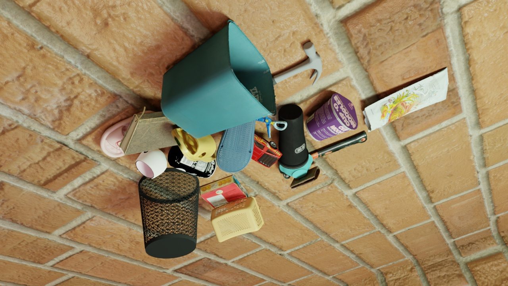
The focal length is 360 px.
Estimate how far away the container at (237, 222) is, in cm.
140.6
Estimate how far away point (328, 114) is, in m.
1.054
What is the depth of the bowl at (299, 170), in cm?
128.0
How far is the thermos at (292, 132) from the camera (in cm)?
115.0
